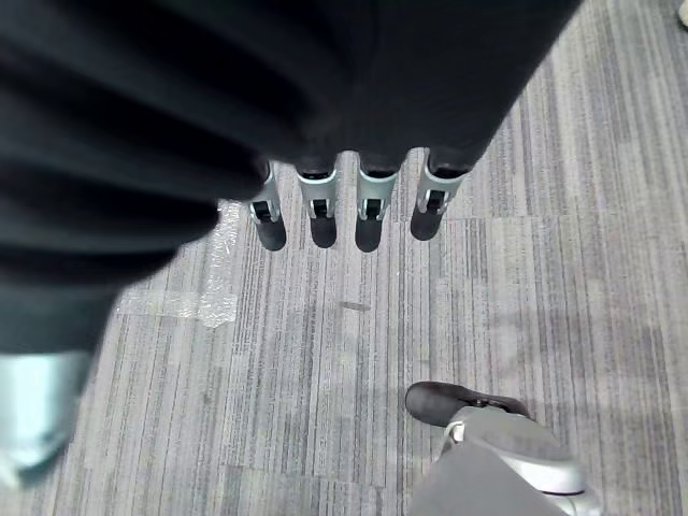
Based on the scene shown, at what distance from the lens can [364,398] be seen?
57.1cm

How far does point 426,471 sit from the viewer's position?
53.7cm

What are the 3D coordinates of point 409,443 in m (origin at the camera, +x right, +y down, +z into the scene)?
(0.132, 0.273, 0.548)

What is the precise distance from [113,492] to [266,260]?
548mm

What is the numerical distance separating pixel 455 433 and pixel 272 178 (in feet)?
1.086

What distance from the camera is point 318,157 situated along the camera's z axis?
0.088 m

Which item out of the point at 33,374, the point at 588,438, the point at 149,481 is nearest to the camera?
the point at 33,374

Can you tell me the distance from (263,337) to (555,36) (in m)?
0.609

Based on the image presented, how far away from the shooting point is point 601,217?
0.549 metres

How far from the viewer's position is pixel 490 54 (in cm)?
6.1

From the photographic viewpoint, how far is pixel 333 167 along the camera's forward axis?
0.354 ft

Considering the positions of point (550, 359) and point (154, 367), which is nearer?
point (550, 359)

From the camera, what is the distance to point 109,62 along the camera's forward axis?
0.146ft

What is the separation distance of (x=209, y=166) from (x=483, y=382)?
584mm

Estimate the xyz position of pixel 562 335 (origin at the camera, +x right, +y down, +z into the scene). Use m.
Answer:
(0.368, 0.097, 0.530)

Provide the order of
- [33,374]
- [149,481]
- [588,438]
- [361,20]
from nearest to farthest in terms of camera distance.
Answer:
1. [361,20]
2. [33,374]
3. [588,438]
4. [149,481]

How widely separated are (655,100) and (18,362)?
858 mm

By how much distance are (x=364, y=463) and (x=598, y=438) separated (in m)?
0.349

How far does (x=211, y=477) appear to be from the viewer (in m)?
0.617

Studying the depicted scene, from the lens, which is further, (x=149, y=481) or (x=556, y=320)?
(x=149, y=481)

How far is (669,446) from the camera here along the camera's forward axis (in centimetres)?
47.0

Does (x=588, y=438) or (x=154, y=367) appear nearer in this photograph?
(x=588, y=438)

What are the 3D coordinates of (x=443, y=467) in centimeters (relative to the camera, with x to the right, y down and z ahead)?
(9.7, 16.1, 28.3)
